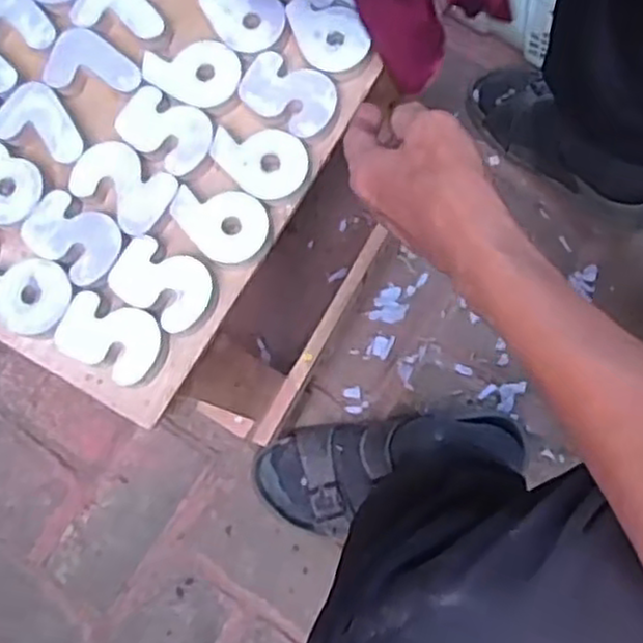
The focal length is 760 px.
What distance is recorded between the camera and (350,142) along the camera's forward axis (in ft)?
1.457

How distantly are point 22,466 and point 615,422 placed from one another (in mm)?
724

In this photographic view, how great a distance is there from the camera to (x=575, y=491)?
329 mm

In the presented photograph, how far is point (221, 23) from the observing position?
1.628ft

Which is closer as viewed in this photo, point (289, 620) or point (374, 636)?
point (374, 636)

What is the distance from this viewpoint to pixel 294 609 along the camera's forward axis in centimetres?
78.1

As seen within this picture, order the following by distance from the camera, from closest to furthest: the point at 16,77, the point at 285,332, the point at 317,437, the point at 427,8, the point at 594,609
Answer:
1. the point at 594,609
2. the point at 427,8
3. the point at 16,77
4. the point at 317,437
5. the point at 285,332

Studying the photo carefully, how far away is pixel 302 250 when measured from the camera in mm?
852

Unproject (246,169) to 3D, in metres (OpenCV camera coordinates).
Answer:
(-0.044, -0.094, 0.471)

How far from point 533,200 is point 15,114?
0.535 meters

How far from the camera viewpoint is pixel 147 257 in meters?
0.468

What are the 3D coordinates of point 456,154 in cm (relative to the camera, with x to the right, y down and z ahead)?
(6.9, -8.5, 37.4)

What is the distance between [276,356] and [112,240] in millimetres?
383

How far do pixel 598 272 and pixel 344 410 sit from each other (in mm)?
312

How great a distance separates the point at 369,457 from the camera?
0.725 meters

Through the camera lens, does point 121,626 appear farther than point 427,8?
Yes

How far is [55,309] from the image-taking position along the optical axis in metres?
0.470

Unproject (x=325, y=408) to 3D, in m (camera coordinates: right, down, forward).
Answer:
(0.007, 0.091, 0.815)

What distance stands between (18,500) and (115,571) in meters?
0.137

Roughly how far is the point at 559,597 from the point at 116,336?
28.8 centimetres

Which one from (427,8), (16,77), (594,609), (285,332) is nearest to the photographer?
(594,609)

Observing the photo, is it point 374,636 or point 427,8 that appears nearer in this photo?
point 374,636

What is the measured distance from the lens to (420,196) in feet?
1.217
